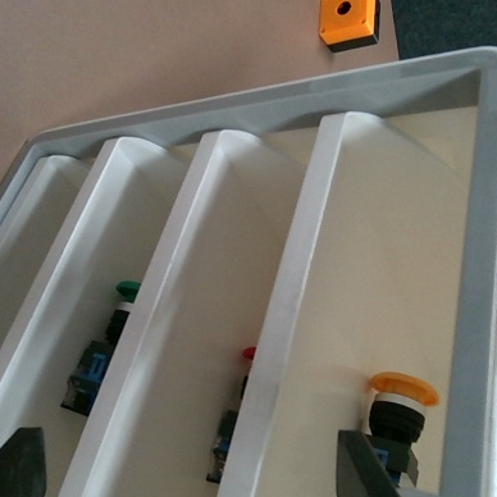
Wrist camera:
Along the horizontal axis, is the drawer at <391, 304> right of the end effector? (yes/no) Yes
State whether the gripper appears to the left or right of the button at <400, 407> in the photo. Left
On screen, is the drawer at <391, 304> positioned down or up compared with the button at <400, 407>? Up
